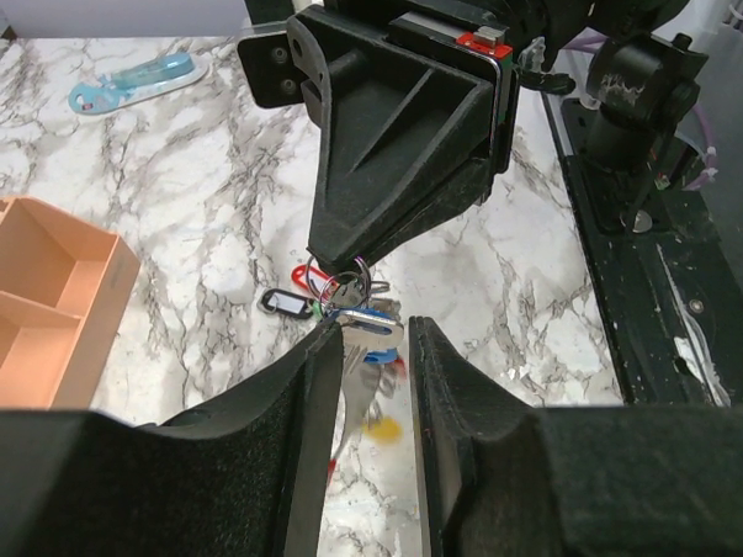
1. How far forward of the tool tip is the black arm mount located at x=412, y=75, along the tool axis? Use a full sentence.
The black arm mount located at x=412, y=75 lies ahead of the gripper tips, along the gripper axis, by 86 millimeters.
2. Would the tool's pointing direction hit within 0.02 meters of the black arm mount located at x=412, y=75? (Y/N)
N
